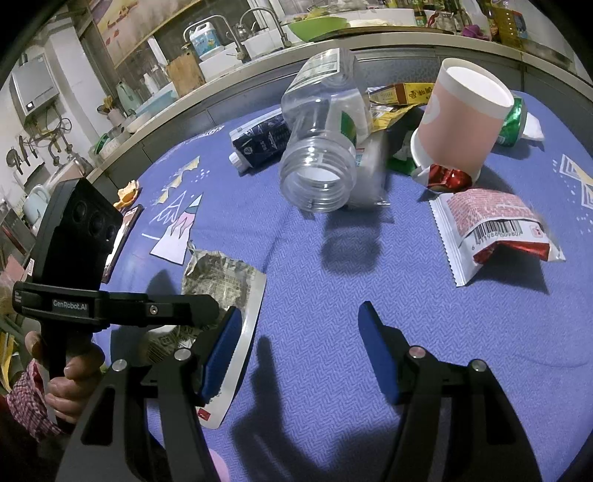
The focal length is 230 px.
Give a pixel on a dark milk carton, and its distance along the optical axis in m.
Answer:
(258, 140), 0.228 m

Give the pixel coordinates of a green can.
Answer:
[512, 118]

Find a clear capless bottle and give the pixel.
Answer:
(319, 148)

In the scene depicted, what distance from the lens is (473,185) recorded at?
0.137 meters

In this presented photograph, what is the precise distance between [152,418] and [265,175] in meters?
0.266

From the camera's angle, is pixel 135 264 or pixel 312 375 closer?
pixel 312 375

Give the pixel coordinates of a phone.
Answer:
(121, 237)

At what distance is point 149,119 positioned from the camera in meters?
0.770

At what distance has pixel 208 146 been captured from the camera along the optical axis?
42.3 centimetres

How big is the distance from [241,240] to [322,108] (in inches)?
4.91

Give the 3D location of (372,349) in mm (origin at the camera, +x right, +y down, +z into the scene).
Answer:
(32, 42, 90)

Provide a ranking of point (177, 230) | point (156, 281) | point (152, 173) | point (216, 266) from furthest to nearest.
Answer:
point (152, 173)
point (177, 230)
point (156, 281)
point (216, 266)

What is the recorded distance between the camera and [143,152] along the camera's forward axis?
28.98 inches

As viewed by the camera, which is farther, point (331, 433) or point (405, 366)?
point (331, 433)

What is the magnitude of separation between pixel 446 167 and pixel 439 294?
0.285 feet

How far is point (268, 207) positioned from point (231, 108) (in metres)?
0.625

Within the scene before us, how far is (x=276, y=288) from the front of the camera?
152mm

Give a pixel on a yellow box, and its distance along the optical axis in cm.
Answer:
(404, 92), 16.2 cm

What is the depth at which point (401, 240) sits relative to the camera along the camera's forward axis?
0.455 feet

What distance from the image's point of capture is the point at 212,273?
0.145 metres

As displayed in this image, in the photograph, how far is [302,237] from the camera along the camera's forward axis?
169 millimetres

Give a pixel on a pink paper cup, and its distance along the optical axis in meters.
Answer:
(459, 118), 0.091 meters

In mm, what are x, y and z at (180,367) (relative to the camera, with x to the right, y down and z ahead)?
(-42, 40, 66)
